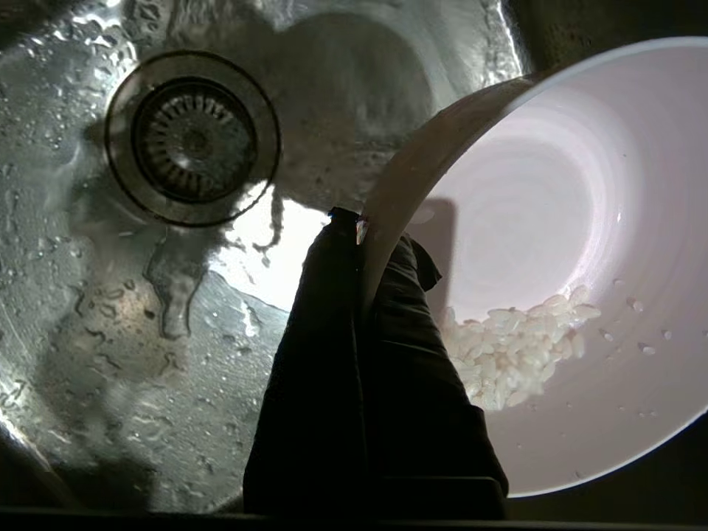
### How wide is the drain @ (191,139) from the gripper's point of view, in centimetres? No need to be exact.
12cm

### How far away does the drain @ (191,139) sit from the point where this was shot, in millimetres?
334mm

